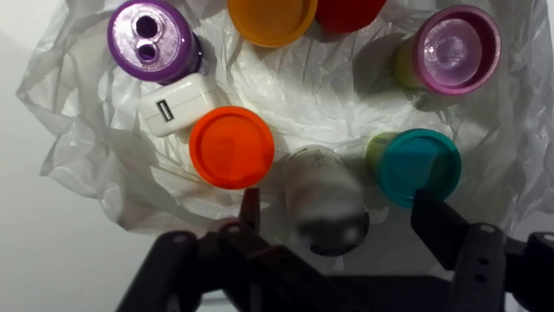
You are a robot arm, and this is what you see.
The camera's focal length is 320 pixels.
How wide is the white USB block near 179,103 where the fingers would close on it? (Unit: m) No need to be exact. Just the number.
0.03
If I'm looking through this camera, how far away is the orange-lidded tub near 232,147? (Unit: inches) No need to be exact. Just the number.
8
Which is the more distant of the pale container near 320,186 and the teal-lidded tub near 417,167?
teal-lidded tub
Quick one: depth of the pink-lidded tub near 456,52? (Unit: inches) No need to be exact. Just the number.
7
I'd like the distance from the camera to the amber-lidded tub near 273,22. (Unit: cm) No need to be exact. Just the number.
18
